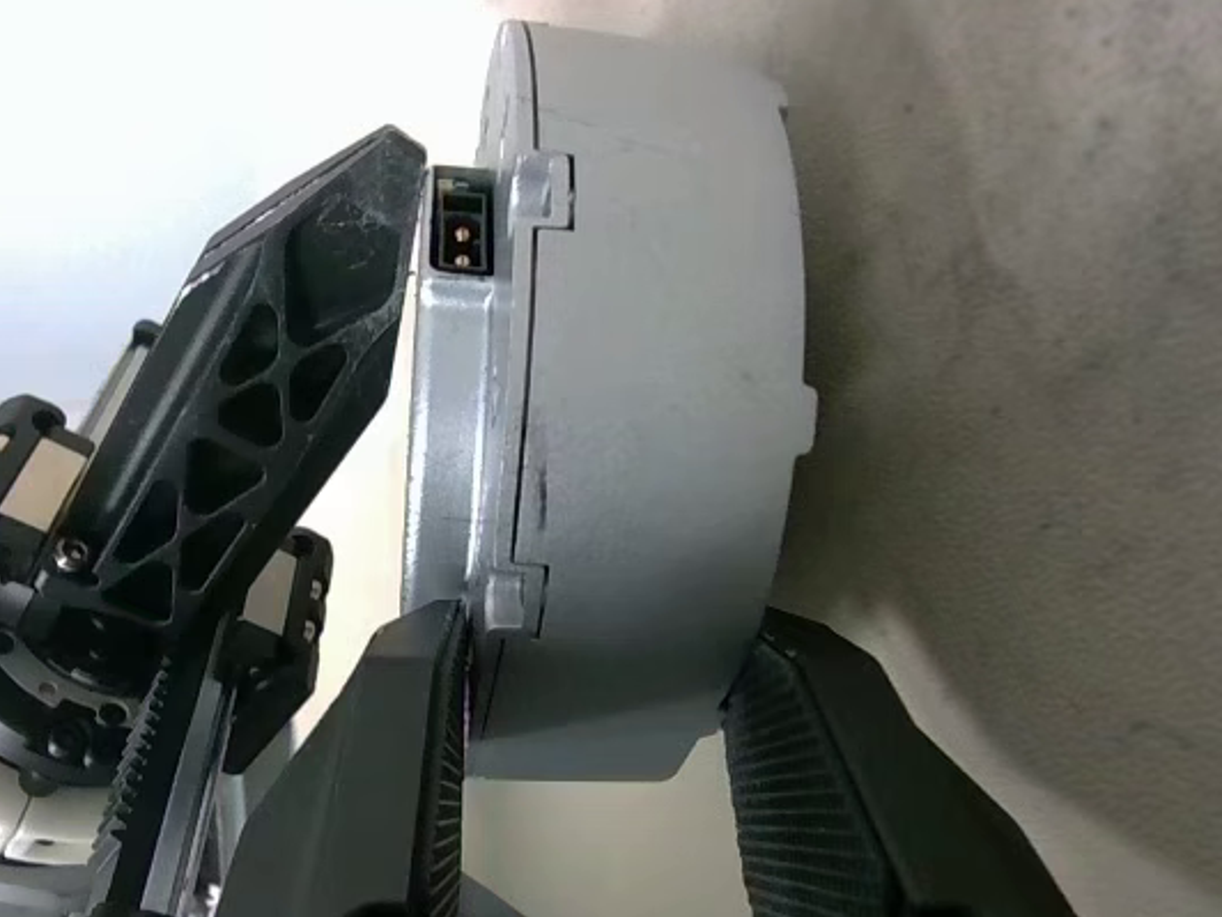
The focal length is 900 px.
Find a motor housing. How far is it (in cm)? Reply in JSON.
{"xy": [658, 435], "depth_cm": 7.7}
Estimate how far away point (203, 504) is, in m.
0.114
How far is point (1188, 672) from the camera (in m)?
0.070
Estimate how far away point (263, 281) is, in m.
0.099
